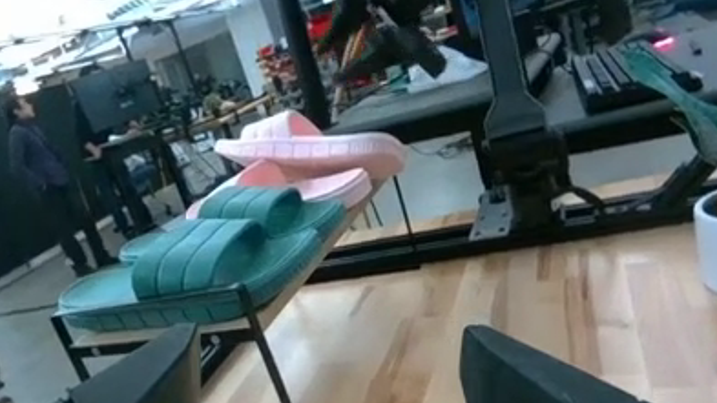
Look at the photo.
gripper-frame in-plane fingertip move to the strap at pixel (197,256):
Left: 75 mm / down: 109 mm.
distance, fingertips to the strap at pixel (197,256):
360 mm.
